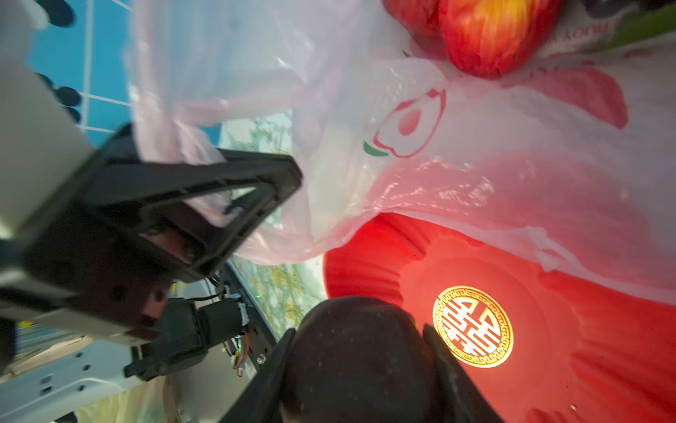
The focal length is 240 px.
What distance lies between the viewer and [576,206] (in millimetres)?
108

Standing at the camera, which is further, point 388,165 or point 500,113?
point 388,165

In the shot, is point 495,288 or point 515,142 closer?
point 515,142

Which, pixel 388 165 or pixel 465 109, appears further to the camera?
pixel 388 165

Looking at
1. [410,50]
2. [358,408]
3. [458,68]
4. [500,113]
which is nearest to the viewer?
[358,408]

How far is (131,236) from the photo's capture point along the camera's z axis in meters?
0.106

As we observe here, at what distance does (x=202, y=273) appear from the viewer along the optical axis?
134 millimetres

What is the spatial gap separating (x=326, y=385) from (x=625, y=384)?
0.182 meters

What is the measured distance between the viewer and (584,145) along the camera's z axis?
11.1cm

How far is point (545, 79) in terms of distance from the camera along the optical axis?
0.135 meters

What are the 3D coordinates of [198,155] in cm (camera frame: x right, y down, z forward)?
(-7.1, -2.1, 10.5)

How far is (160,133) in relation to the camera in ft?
0.324

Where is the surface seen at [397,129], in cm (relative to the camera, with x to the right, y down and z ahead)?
(3.1, -5.4, 17.8)

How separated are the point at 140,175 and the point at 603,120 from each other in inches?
8.28

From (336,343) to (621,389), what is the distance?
0.180m

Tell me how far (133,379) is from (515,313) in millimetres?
422

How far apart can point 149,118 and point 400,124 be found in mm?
144

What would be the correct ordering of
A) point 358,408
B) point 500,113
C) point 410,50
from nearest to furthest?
point 358,408 < point 500,113 < point 410,50

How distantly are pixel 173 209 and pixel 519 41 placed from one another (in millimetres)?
199

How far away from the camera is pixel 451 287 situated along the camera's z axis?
0.203 meters

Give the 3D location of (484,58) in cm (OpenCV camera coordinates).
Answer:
(7.9, -8.5, 14.5)

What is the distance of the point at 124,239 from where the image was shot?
108mm

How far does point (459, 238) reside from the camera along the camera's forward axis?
0.198 meters
